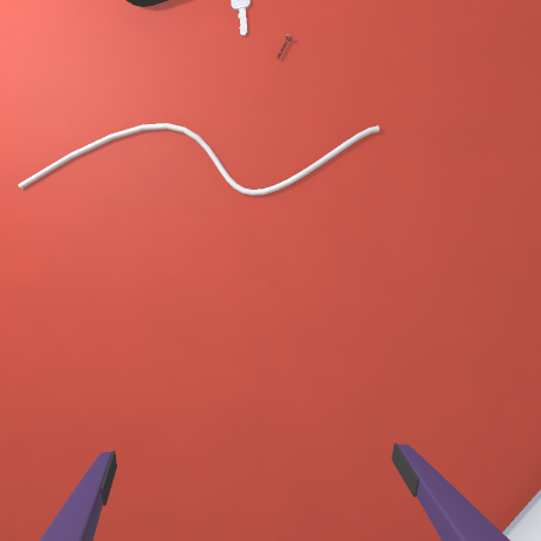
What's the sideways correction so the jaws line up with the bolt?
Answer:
right by 6.1 centimetres
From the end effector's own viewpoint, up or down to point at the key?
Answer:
up
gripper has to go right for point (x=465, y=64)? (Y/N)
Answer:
Y
